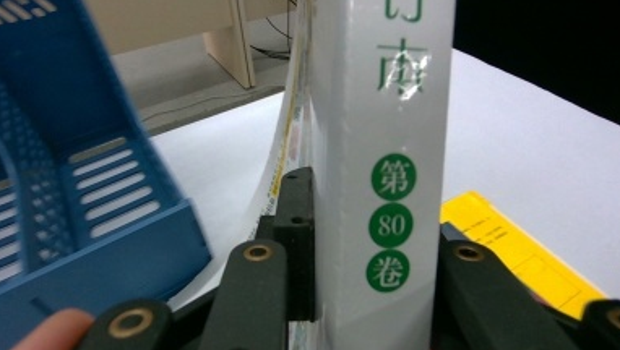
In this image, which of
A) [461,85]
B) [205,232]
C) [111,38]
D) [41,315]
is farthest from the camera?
[111,38]

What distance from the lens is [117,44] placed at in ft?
4.712

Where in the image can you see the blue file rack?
(43, 164)

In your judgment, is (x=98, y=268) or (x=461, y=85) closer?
(x=98, y=268)

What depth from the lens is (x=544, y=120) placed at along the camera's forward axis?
39.9 cm

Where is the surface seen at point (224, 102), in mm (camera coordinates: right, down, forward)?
(-412, -349, 1704)

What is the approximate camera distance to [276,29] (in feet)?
7.118

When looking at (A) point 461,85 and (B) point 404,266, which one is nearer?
(B) point 404,266

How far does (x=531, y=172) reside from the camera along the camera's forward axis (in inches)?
13.31

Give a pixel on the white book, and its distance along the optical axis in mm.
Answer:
(380, 140), 58 mm

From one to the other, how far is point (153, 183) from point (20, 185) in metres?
0.120

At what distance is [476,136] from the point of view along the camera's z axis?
1.251ft

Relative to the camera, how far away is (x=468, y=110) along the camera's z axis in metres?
0.420

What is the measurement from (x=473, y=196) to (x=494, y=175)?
0.059 meters

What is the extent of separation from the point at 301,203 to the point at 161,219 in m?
0.125

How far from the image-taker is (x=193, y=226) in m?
0.205

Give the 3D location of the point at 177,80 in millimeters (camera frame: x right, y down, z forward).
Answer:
(-710, -510, 1888)

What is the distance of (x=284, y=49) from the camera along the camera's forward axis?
2.034 metres

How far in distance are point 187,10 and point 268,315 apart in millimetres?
1676
